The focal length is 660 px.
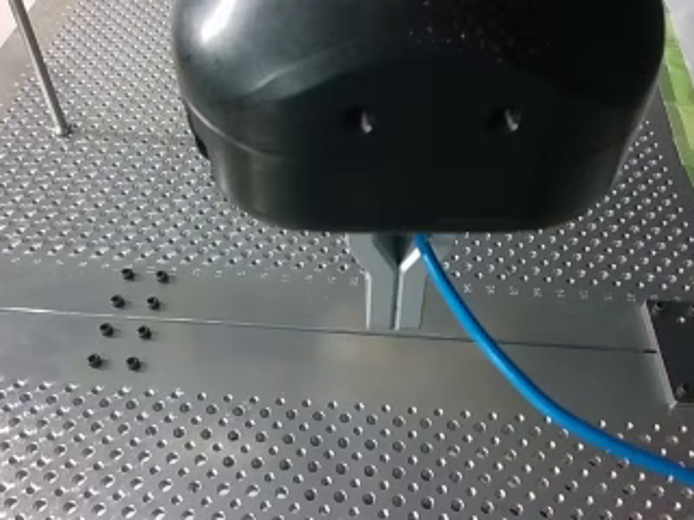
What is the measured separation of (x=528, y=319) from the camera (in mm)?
553

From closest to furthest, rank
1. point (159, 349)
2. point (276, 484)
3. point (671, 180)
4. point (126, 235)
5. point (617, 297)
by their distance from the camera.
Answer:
point (276, 484) < point (159, 349) < point (617, 297) < point (126, 235) < point (671, 180)

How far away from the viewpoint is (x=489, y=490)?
45.1 centimetres

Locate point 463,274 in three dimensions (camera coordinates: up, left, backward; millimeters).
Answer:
(-13, -103, -586)

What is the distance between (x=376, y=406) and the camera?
19.47 inches

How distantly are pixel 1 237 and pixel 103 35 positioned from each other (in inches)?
13.90

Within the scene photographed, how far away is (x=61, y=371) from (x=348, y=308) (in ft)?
0.758

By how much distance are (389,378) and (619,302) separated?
0.216m

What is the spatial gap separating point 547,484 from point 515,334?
127 mm

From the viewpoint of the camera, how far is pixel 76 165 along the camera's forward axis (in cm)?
67.2

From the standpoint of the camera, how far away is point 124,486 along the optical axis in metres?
0.448

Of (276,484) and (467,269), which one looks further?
(467,269)

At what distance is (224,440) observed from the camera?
473 mm

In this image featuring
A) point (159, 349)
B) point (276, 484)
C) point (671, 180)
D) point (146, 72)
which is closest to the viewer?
point (276, 484)

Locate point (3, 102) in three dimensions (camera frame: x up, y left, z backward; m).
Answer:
(0.175, 0.382, -0.741)

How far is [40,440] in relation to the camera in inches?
18.49

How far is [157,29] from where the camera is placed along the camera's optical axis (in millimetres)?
854

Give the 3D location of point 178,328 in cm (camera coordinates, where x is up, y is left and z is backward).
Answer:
(-5.6, 13.8, -53.9)

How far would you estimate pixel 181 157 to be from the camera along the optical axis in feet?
2.252

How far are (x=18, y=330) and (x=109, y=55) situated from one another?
41.4 centimetres

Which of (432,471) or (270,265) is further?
(270,265)

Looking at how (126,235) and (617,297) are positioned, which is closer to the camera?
(617,297)

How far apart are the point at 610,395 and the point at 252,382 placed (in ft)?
0.905
